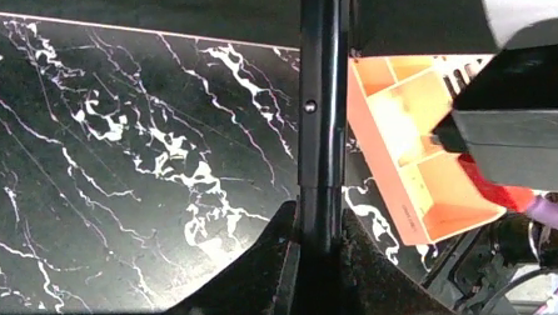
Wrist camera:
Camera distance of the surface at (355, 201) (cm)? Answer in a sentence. In camera coordinates, the surface at (355, 201) has a depth of 56.1 cm.
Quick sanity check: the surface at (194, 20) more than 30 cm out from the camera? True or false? True
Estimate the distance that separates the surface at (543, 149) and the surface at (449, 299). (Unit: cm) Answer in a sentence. The actual distance between the surface at (543, 149) and the surface at (449, 299) is close to 53.1 cm.
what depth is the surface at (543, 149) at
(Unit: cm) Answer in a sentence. In this image, the depth of the surface at (543, 149) is roughly 10.8 cm.
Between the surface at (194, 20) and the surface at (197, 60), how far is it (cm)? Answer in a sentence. Measured in 3D, the distance from the surface at (197, 60) to the surface at (194, 20) is 4.0 cm.
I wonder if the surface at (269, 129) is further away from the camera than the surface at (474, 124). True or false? True
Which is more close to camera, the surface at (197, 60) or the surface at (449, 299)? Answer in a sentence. In this photo, of the surface at (197, 60) and the surface at (449, 299), the one closer to the camera is the surface at (197, 60).
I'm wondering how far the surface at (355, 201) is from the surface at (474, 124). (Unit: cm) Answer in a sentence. The Euclidean distance from the surface at (474, 124) to the surface at (355, 201) measures 44.8 cm.
